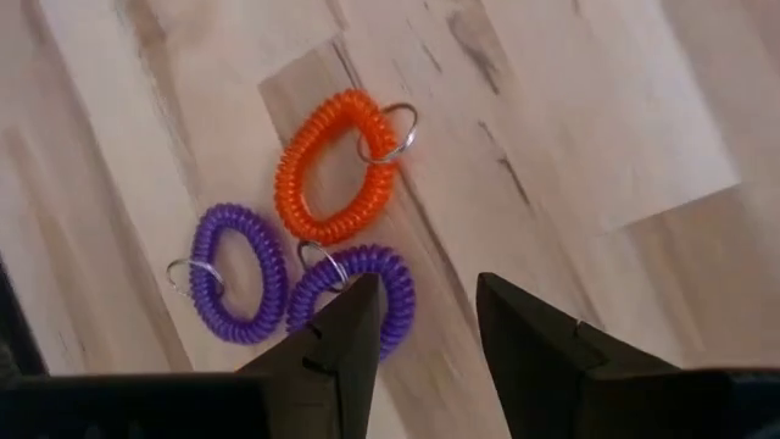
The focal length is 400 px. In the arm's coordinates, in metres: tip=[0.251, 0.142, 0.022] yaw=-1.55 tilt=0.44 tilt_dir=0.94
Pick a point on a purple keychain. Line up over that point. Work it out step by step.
Purple keychain: at (399, 294)
Where the gripper would land: (461, 264)
Error right in the picture ~ -0.021 m
Error up in the picture ~ -0.012 m
Picture right, in the arm's axes = (cos(yaw), sin(yaw)) = (cos(-1.55), sin(-1.55)) = (0.021, -1.000)
Picture up, in the arm's axes = (-sin(yaw), cos(yaw)) = (1.000, 0.021)
Move = error right * picture right + error up * picture up = -0.021 * (0.021, -1.000) + (-0.012) * (1.000, 0.021) = (-0.012, 0.021) m
Goal = tip + move = (0.251, 0.142) + (-0.012, 0.021) = (0.239, 0.163) m
Length of the move = sqrt((-0.012)**2 + 0.021**2) = 0.024 m
Lined up before moving (within 0.02 m)? 0.024 >= 0.02, so no
